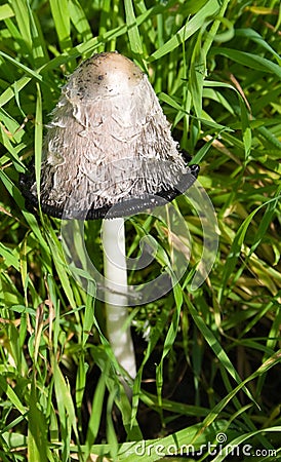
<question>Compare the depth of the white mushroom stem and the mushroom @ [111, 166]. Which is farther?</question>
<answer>the white mushroom stem</answer>
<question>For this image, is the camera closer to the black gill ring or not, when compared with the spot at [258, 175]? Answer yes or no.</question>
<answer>yes</answer>
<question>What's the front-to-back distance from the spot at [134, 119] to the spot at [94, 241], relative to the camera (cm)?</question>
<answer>roughly 11.3 centimetres</answer>
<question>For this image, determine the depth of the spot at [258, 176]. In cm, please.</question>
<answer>roughly 59.7 centimetres</answer>
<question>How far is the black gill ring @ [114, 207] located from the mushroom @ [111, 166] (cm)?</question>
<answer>roughly 1.8 centimetres</answer>
